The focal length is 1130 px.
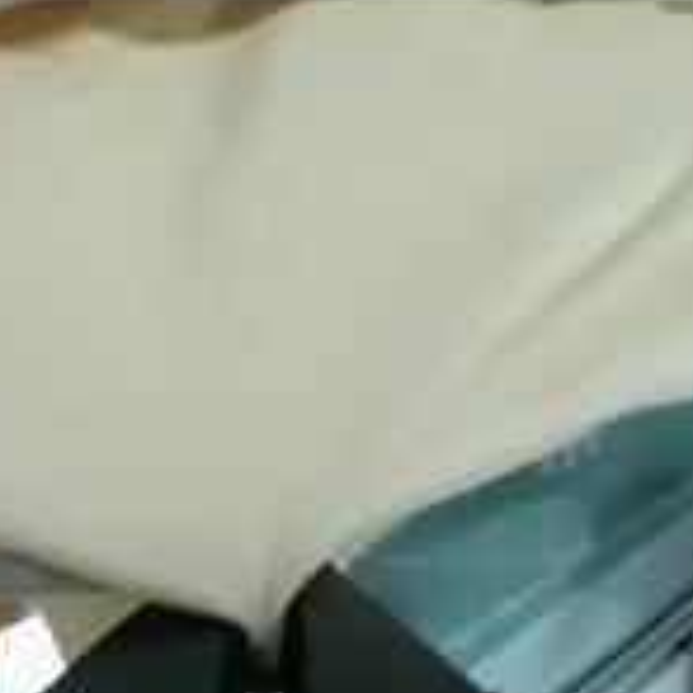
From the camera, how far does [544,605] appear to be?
0.543 metres

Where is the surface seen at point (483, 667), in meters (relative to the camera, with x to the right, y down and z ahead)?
(0.062, 0.146, 0.512)

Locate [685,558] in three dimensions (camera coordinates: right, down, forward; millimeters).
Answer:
(192, 120, 648)

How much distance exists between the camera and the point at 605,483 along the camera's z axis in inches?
22.32

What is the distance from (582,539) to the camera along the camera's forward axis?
1.835 feet

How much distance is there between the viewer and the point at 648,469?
1.955ft

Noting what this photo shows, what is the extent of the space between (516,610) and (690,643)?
0.180 m

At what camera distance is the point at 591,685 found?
1.926 feet

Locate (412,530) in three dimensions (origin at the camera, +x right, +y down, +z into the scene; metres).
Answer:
(0.027, 0.075, 0.458)

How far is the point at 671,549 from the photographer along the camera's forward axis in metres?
0.633

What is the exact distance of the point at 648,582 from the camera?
0.619 m

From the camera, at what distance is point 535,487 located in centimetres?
52.0

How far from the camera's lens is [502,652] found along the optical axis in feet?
1.713
